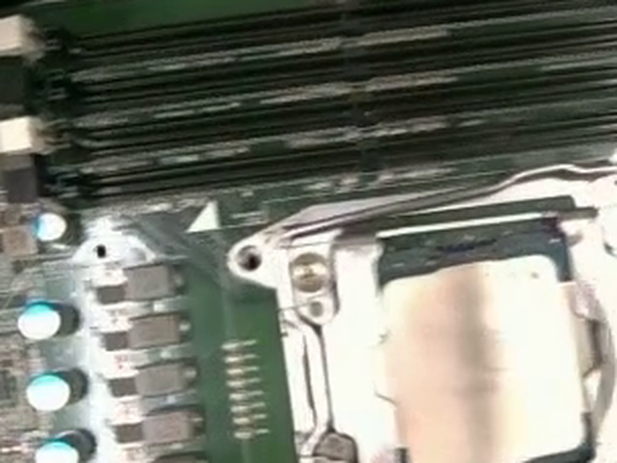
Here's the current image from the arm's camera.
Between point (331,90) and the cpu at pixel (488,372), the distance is 3 in.
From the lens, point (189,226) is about 7 in away.
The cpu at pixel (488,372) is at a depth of 7 in.
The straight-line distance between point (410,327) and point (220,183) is 2 in.
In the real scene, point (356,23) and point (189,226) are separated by 2 in, point to point.
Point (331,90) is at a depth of 7 in.
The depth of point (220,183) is 7 in.
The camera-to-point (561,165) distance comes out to 7 in.
